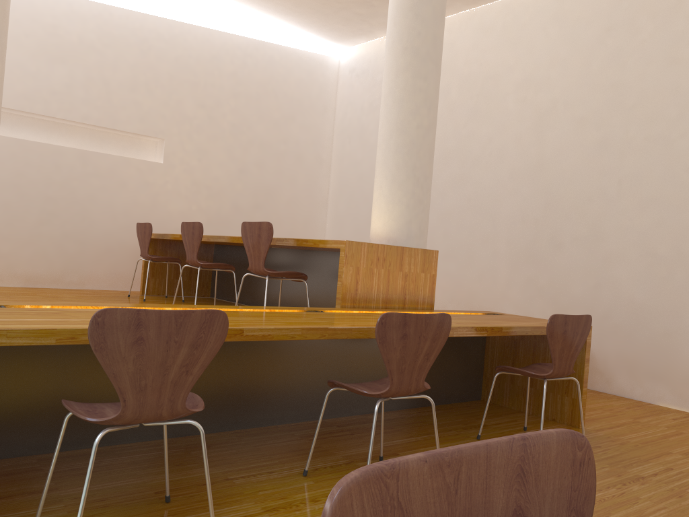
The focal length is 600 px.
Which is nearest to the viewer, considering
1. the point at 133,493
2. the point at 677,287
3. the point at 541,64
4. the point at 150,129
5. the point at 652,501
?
the point at 133,493

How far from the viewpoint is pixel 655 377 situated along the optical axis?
443 centimetres

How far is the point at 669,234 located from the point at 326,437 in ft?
10.2

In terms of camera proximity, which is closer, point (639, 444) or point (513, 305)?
point (639, 444)

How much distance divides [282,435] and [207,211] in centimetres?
429

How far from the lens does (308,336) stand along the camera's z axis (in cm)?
226

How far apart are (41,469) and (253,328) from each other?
97cm

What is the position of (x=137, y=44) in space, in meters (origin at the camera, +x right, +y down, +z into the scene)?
(-2.14, -2.21, 6.18)

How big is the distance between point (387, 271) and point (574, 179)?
7.80 feet

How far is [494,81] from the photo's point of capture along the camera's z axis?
228 inches

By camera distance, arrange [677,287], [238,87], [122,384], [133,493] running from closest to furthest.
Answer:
[122,384] → [133,493] → [677,287] → [238,87]

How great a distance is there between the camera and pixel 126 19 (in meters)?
6.10

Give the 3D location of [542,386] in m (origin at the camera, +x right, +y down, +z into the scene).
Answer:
(1.23, 0.79, 3.70)

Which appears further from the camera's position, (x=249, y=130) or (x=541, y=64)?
(x=249, y=130)

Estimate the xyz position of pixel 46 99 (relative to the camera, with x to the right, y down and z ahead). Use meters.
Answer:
(-2.84, -1.51, 5.68)

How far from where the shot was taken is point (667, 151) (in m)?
4.47

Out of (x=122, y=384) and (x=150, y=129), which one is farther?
(x=150, y=129)

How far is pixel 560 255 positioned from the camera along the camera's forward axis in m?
5.11

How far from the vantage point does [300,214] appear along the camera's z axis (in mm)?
7525

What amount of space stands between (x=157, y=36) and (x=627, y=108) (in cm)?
465

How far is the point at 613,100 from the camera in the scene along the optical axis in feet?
15.8

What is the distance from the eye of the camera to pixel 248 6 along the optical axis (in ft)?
21.7

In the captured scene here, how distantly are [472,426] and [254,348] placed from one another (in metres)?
1.33
